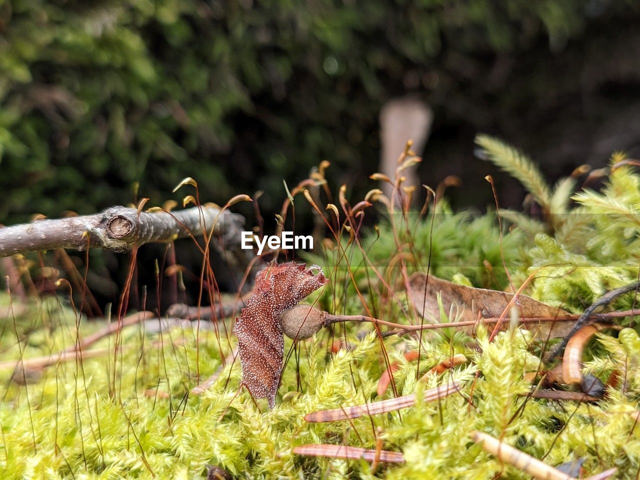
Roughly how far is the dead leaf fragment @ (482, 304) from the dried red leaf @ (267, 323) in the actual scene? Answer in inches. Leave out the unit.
0.9
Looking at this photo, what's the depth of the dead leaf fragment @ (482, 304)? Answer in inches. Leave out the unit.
2.7
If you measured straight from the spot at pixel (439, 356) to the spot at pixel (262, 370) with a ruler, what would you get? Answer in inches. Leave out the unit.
0.7
